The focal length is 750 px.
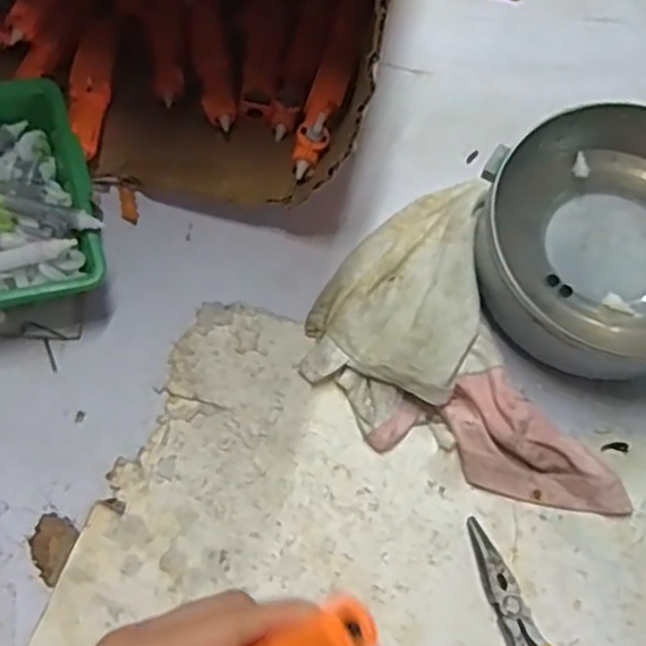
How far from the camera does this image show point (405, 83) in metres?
0.520

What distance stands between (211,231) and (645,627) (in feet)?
1.024

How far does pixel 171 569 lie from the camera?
34.8 cm

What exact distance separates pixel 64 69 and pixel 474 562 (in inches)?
14.65

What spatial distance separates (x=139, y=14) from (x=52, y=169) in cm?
15.2

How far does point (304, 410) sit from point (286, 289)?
76 mm

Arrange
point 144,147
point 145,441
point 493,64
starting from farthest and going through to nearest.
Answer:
point 493,64 → point 144,147 → point 145,441

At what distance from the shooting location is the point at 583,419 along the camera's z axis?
1.359 feet

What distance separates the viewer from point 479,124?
0.512 meters

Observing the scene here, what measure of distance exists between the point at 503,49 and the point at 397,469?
32.9 centimetres

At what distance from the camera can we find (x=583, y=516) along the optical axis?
0.388 meters

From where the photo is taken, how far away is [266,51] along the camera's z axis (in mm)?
479

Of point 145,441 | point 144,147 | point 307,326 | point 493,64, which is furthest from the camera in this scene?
point 493,64

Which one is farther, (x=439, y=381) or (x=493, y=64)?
(x=493, y=64)

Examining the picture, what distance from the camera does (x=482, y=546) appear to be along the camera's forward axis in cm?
36.6

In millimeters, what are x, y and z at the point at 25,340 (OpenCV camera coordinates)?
(-157, 9, 394)

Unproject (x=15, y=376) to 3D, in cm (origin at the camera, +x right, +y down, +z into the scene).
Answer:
(-16.0, 2.8, 38.6)

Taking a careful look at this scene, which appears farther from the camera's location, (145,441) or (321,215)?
(321,215)

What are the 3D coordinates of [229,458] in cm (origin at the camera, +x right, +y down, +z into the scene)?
(-4.8, 6.9, 37.8)

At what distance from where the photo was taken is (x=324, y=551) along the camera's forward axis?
0.362 m

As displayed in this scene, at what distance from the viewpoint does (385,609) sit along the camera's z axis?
0.352m

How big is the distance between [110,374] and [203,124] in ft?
0.554
